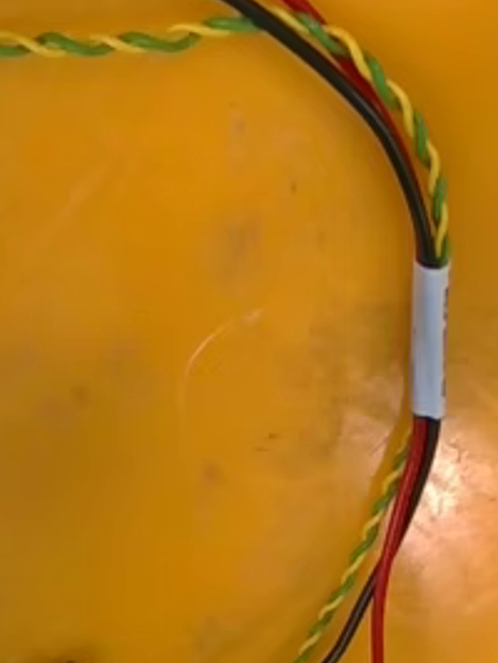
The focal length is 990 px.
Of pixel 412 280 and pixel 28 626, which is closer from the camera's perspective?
pixel 412 280

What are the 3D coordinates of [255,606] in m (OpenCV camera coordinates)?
(0.001, 0.046, 0.166)

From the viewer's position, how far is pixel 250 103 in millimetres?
119

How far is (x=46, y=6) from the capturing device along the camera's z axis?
0.11 m

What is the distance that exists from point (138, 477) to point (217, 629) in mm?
36

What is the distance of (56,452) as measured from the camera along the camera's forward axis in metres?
0.15

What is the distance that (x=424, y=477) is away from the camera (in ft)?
0.49

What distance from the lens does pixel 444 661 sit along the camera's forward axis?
0.17m

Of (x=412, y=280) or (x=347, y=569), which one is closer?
(x=412, y=280)

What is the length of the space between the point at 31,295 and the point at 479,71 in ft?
0.21

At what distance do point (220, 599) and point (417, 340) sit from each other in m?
0.06

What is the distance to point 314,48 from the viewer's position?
114 mm

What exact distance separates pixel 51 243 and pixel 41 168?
0.01 metres

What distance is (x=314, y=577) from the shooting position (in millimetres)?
162

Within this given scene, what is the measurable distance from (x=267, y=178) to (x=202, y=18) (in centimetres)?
2.1

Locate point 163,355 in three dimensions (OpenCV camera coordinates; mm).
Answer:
(-12, 3, 139)

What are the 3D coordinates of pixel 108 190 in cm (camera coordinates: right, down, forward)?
(-1.8, -1.8, 12.5)

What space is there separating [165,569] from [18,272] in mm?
57

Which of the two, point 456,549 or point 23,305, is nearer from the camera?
point 23,305

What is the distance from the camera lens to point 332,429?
14.6 centimetres

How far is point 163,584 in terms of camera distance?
6.41 inches
